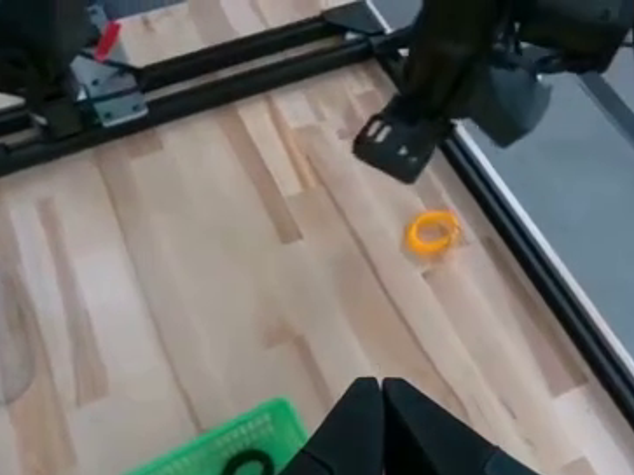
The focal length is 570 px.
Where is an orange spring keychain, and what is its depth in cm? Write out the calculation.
Position in the image: (437, 219)
Edges: (407, 232), (460, 232)
Apparent size = 460 - 407 = 53 px
Actual size: about 5.3 cm
Distance = focal length * actual size / apparent size = 570 * 5.3 / 53 = 57.0 cm
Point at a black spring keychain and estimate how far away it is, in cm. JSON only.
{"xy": [255, 454], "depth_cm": 47.0}
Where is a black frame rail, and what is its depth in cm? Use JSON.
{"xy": [34, 156], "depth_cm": 58.7}
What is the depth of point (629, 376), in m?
0.505
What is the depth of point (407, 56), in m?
0.415
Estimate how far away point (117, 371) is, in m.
0.505
